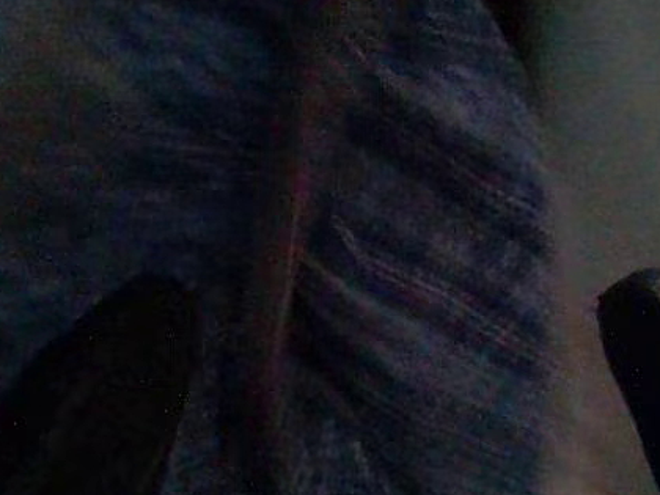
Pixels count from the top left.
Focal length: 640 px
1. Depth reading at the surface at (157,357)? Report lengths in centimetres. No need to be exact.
9
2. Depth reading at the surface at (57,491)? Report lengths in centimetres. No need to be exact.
6
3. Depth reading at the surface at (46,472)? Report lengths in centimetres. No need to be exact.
6
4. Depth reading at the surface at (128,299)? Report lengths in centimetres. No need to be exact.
9
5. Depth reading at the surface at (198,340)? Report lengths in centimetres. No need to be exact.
10
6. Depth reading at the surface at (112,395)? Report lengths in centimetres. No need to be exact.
7
